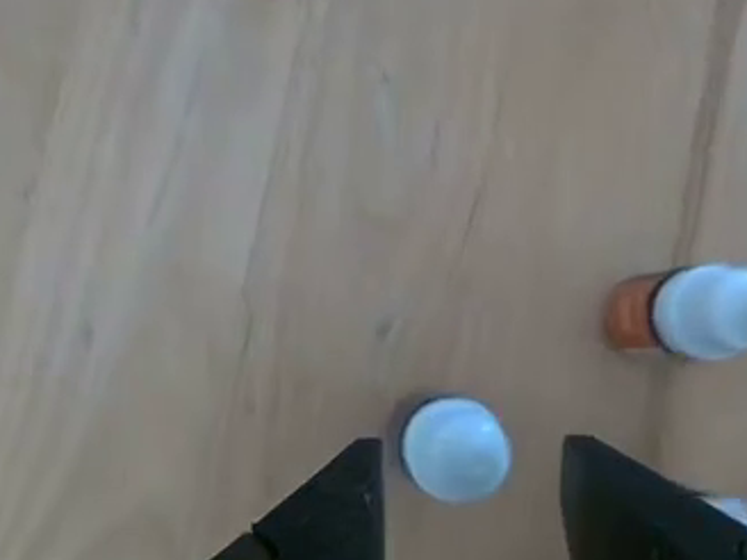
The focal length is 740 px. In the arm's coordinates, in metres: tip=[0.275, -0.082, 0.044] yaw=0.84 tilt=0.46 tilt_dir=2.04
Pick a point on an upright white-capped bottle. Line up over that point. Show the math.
Upright white-capped bottle: pixel (456, 451)
Where the gripper would land: (424, 446)
Error right in the image ≈ 0.006 m
Error up in the image ≈ -0.002 m
Image right, in the arm's axes = (cos(yaw), sin(yaw)) = (cos(0.84), sin(0.84)) = (0.667, 0.745)
Image up, in the arm's axes = (-sin(yaw), cos(yaw)) = (-0.745, 0.667)
Move = error right × image right + error up × image up = 0.006 × (0.667, 0.745) + (-0.002) × (-0.745, 0.667) = (0.005, 0.003) m
New position = tip + move = (0.275, -0.082) + (0.005, 0.003) = (0.280, -0.079) m
Length of the move = √(0.005² + 0.003²) = 0.006 m
Lined up already (within 0.02 m)? 0.006 < 0.02, so yes
